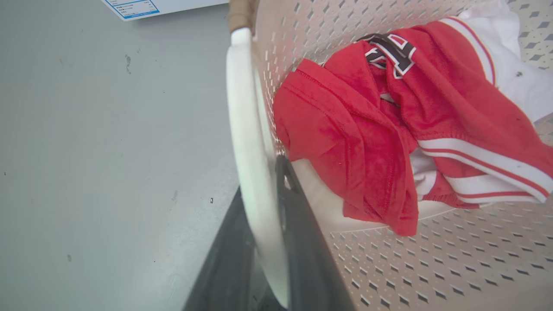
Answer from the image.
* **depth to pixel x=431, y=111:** 18 centimetres
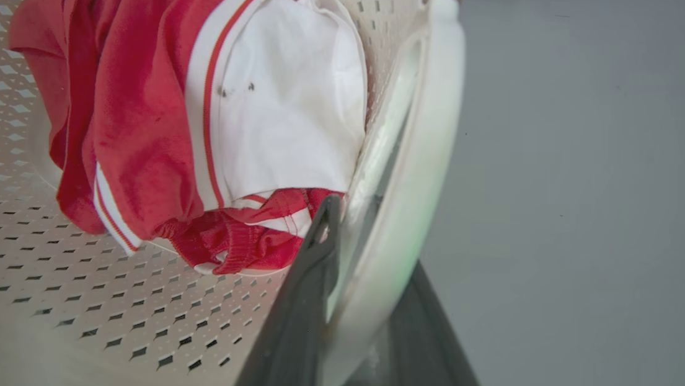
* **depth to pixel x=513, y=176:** 37 centimetres
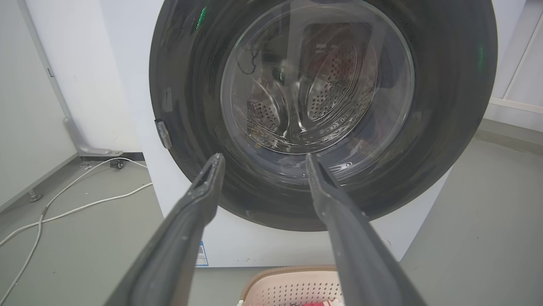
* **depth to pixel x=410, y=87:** 32 centimetres
